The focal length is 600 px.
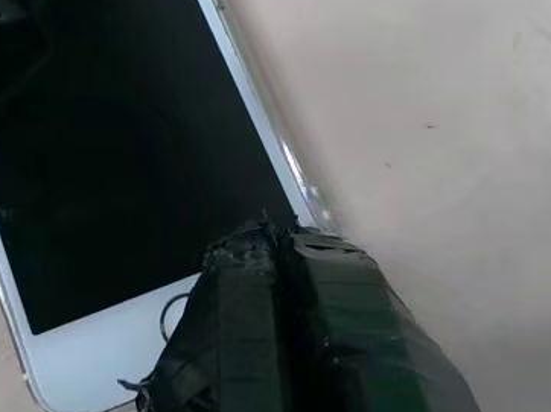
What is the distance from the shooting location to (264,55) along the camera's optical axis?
0.415 ft

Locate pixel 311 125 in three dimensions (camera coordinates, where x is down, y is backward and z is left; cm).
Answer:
(-1.6, -12.4, -0.7)

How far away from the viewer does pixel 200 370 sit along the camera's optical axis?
0.062 meters

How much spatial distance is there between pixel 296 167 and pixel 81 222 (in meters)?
0.043

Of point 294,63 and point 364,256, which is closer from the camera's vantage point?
point 364,256

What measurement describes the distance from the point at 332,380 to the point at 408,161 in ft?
0.231

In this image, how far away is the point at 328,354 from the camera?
6.4 cm

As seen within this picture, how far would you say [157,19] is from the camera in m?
0.123

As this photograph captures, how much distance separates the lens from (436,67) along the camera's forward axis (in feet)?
0.427

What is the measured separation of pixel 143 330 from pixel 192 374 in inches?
1.73

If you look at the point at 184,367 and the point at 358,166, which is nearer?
the point at 184,367

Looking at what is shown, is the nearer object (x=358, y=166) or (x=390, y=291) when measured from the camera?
(x=390, y=291)

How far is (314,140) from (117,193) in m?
0.041

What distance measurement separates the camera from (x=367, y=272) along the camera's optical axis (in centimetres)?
7.6

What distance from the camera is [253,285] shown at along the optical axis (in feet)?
0.239

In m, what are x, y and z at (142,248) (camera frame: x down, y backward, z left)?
(0.008, -0.108, 0.024)

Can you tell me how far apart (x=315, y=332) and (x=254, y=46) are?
7.7cm

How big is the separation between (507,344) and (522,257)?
0.056ft

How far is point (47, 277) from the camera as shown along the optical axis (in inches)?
4.17

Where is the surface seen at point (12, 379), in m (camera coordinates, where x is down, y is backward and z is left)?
(0.031, -0.104, 0.047)

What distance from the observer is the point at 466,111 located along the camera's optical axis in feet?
0.421
